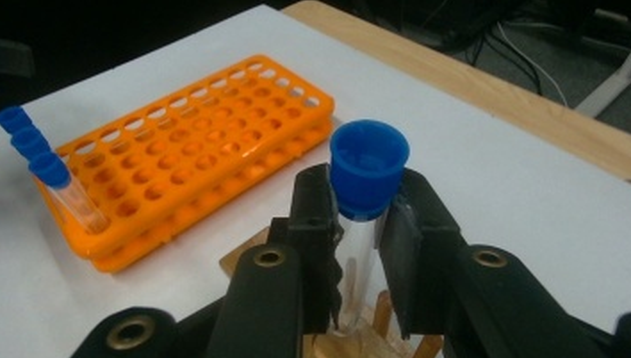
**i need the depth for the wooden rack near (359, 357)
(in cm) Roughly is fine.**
Looks like 17 cm.

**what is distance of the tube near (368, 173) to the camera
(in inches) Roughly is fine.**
Close to 3 in.

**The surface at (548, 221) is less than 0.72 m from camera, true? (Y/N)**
Y

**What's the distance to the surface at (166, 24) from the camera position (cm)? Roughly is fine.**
It's about 122 cm away.

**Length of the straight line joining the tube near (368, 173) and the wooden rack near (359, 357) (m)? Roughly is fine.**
Best guess: 0.13 m.

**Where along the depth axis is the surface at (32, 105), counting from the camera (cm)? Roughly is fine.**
About 46 cm.

